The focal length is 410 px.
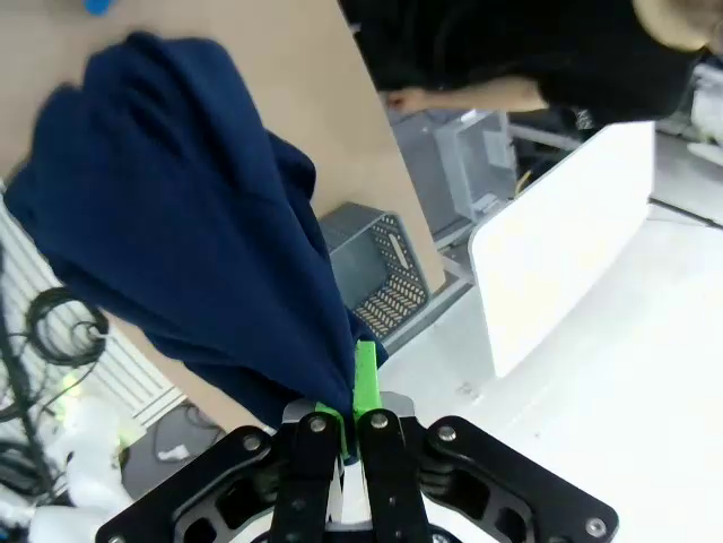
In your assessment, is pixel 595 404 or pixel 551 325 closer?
pixel 551 325

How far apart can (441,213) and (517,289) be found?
102.5 cm

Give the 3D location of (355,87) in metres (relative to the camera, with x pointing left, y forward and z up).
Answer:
(0.009, 0.651, 0.335)

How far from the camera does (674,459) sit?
1.213 meters

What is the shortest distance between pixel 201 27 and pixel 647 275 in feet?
7.783

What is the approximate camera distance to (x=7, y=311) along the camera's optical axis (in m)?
0.575

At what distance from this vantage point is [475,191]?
2.094 metres

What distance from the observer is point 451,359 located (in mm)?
2049

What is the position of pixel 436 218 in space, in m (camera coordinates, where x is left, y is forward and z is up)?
(-0.395, 2.087, 0.330)

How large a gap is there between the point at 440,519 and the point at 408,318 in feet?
3.802

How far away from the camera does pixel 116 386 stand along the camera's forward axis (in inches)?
29.88

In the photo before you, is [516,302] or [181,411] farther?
[181,411]

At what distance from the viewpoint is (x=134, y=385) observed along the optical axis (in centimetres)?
78.4

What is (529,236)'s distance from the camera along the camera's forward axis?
1075mm

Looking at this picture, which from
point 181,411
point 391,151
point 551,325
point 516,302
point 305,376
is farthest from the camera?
point 181,411

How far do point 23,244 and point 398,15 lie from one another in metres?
0.811

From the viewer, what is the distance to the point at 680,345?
1550 millimetres

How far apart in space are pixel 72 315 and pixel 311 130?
22.52 inches

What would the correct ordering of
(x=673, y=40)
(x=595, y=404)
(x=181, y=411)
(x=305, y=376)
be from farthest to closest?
(x=181, y=411) > (x=595, y=404) > (x=673, y=40) > (x=305, y=376)

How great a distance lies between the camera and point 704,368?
140.7 cm

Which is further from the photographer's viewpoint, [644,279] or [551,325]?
[644,279]

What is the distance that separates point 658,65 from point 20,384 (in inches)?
49.10

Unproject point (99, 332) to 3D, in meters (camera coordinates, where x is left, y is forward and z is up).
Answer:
(0.515, 0.691, -0.098)
